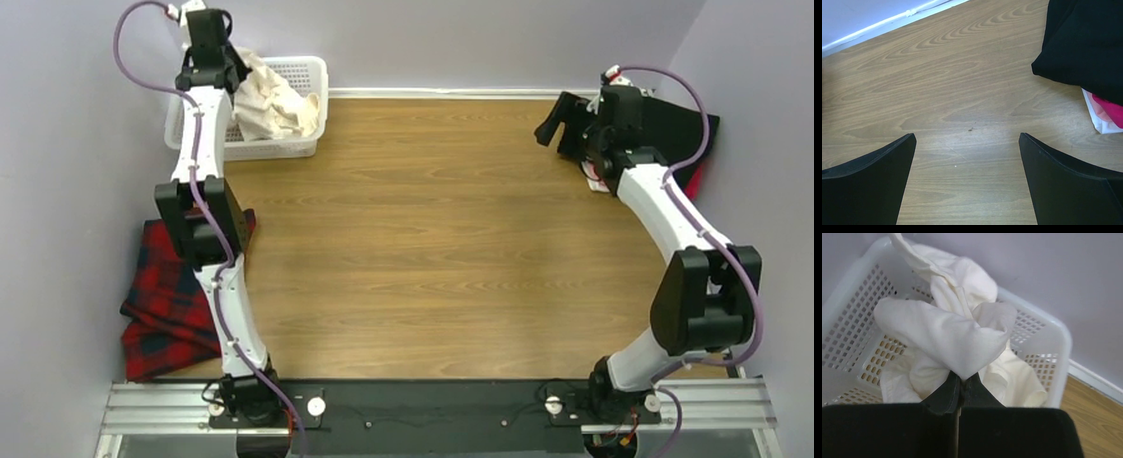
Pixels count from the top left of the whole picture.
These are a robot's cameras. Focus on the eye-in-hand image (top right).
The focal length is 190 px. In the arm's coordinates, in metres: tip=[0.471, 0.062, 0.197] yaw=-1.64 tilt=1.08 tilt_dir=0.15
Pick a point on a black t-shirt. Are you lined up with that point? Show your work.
Black t-shirt: at (1085, 42)
Going straight down, the gripper lands at: (1010, 140)
Error right in the picture ≈ 0.109 m
Error up in the picture ≈ 0.108 m
Picture right, in the arm's axes = (cos(yaw), sin(yaw)) = (cos(-1.64), sin(-1.64)) = (-0.069, -0.998)
Picture up, in the arm's axes = (-sin(yaw), cos(yaw)) = (0.998, -0.069)
Move = error right × picture right + error up × picture up = 0.109 × (-0.069, -0.998) + 0.108 × (0.998, -0.069) = (0.100, -0.116) m
Target = tip + move = (0.471, 0.062) + (0.100, -0.116) = (0.571, -0.054) m
Distance to move = √(0.100² + (-0.116)²) = 0.153 m
Lined up (within 0.02 m)? 0.153 ≥ 0.02, so no
